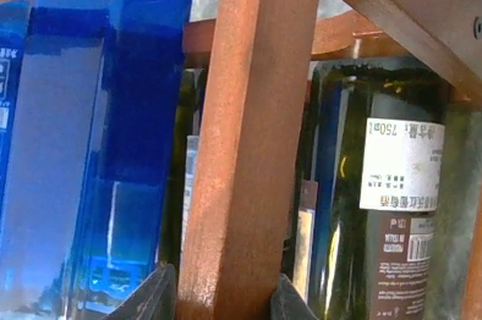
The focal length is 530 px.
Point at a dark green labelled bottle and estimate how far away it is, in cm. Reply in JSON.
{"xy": [384, 204], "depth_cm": 25.5}
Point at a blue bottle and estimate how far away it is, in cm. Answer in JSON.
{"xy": [42, 155], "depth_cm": 24.7}
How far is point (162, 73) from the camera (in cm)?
25.6
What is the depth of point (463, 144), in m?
0.322
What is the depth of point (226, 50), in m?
0.109
